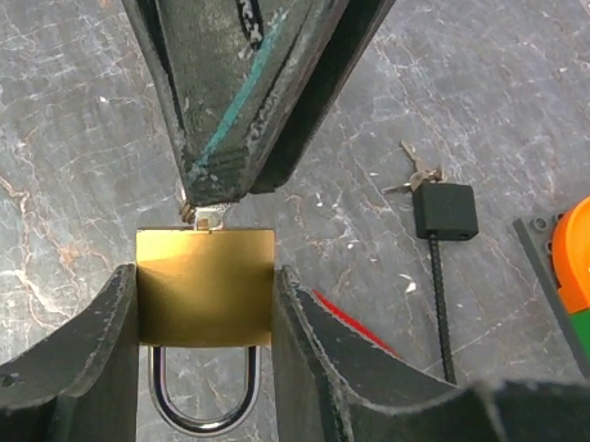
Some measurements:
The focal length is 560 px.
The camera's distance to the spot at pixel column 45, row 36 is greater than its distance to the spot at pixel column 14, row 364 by 27 cm.
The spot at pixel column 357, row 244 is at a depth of 34 cm.
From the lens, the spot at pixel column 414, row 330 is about 33 cm away.
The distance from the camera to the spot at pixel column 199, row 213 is 14 cm.
